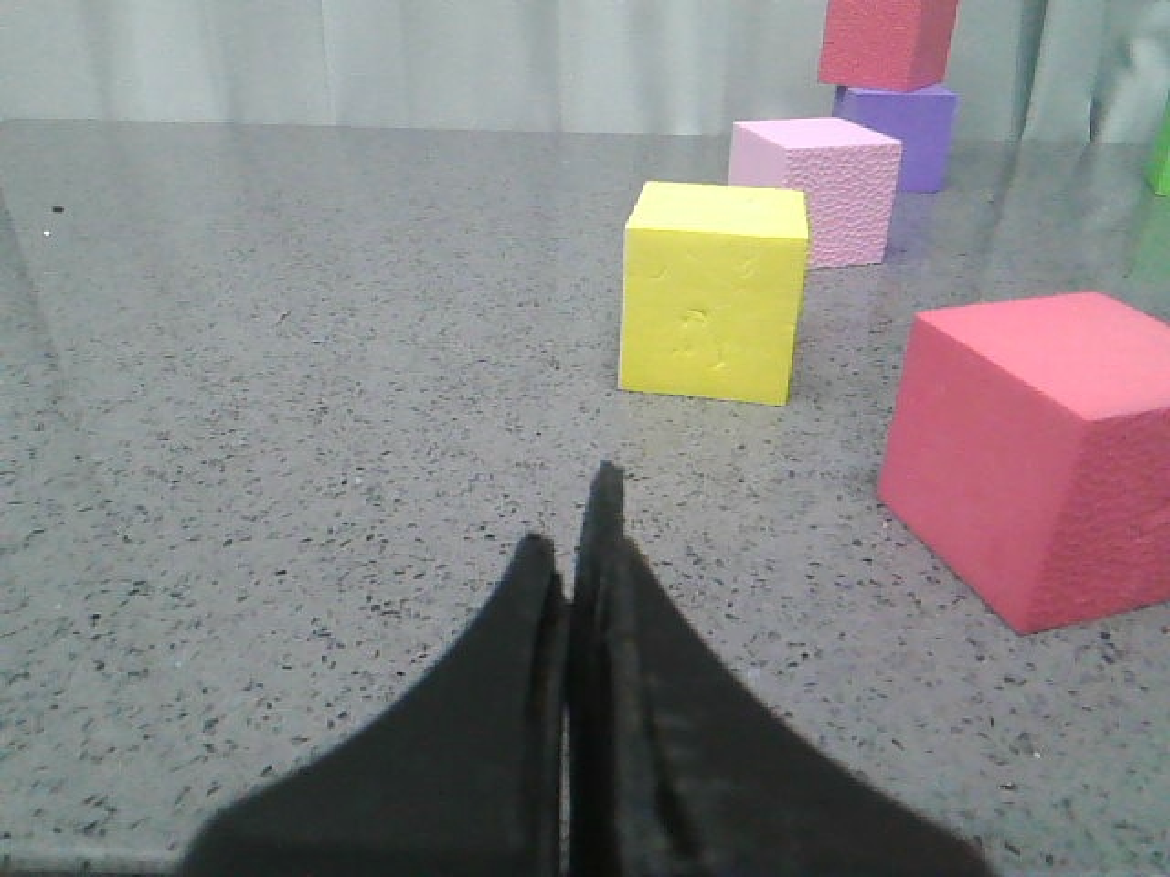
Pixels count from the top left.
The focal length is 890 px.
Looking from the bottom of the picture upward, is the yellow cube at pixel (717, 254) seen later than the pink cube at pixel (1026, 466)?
Yes
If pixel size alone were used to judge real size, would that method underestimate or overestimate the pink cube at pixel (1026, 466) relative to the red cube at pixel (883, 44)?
Overestimate
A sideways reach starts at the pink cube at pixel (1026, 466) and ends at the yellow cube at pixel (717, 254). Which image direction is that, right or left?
Left
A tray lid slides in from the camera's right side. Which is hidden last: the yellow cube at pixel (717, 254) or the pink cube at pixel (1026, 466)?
The yellow cube
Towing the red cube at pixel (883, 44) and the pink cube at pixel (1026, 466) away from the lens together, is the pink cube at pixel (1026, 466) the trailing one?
Yes
